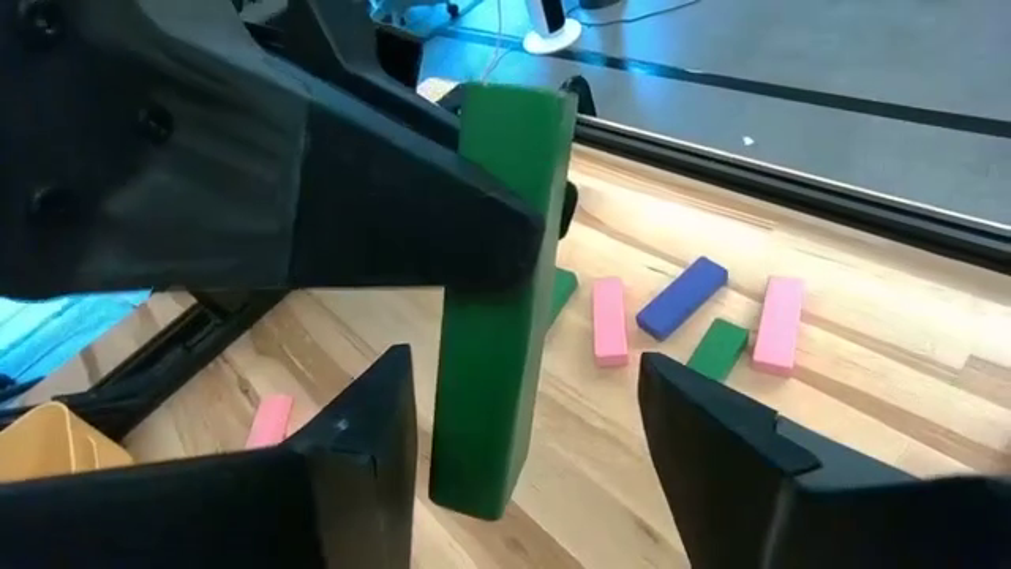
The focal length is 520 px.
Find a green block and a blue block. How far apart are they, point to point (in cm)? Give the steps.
Green block: pixel (724, 340), depth ≈ 35.5 cm
Blue block: pixel (700, 282), depth ≈ 38.9 cm
Difference across the image ≈ 4.1 cm
Depth difference = 38.9 - 35.5 = 3.4 cm
Straight-line distance = sqrt(difference across the image^2 + depth difference^2) = sqrt(4.1^2 + 3.4^2) = 5.3 cm
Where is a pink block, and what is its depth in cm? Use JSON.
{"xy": [608, 290], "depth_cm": 41.1}
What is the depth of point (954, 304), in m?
0.336
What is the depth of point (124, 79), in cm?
6.9
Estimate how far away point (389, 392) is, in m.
0.080
